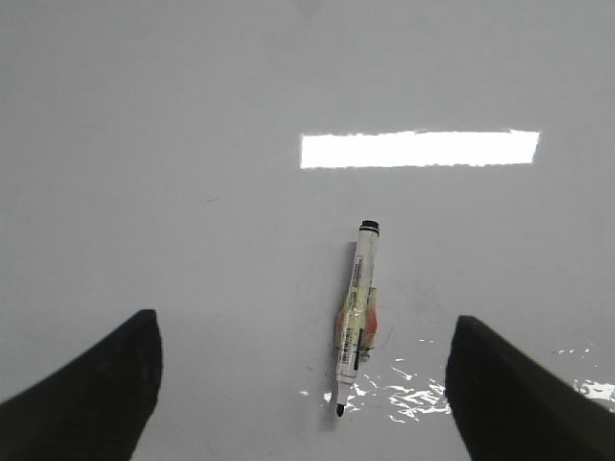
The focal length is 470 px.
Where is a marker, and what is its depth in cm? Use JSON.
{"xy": [357, 324], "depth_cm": 32.8}
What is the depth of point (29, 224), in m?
0.353
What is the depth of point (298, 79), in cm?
40.5
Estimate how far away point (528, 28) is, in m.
0.437
